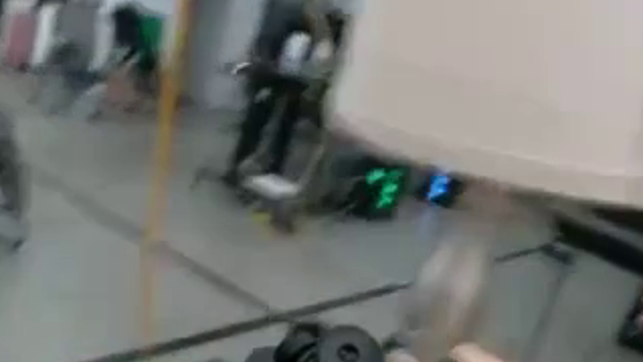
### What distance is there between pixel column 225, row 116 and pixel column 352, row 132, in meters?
5.69 meters

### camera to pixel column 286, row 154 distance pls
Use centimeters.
492 centimeters

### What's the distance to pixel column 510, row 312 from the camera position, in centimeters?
365 centimeters

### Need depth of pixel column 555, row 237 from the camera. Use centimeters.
133 centimeters

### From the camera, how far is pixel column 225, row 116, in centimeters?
601 centimeters

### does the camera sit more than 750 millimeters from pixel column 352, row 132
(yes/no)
no

